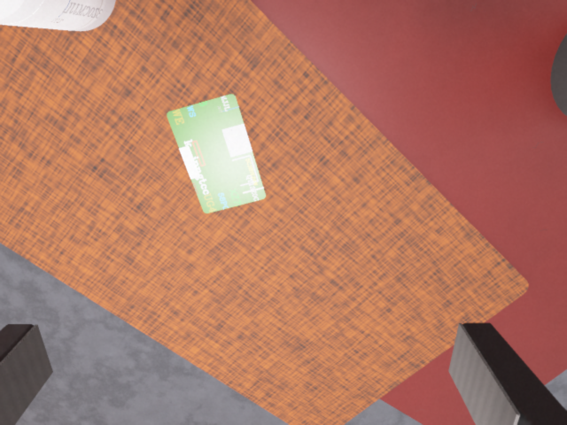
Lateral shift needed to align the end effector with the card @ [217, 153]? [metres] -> Around 0.044 metres left.
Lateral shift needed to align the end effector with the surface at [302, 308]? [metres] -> Around 0.026 metres right.
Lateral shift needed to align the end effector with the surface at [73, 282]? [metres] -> Around 0.182 metres left.
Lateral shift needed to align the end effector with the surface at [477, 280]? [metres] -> Around 0.185 metres right.
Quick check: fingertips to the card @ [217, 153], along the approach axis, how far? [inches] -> That'd be 8.4 inches.
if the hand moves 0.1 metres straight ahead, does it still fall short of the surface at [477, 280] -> yes
